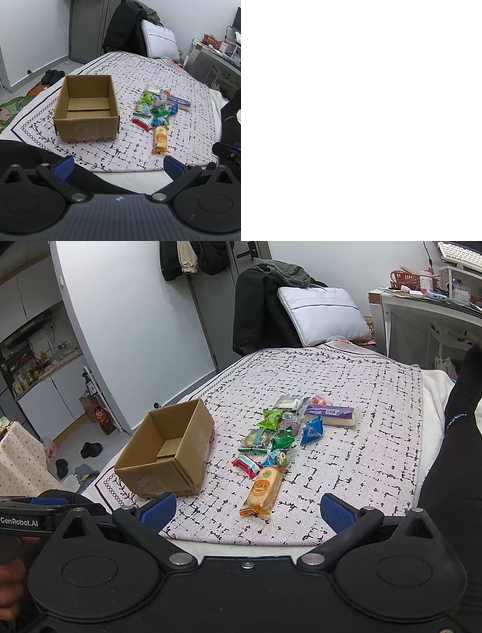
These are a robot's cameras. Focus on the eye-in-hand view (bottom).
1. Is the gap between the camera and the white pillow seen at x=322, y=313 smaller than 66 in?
yes
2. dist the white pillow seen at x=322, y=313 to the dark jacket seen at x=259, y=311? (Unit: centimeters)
Roughly 25.1 cm.
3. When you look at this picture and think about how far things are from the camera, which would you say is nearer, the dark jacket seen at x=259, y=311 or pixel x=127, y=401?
The dark jacket seen at x=259, y=311 is closer.
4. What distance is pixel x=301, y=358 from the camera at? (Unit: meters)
About 0.730 m.
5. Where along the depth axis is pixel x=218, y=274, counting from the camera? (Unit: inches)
That's 49.5 in.
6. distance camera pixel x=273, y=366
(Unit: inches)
Depth: 28.9 in.
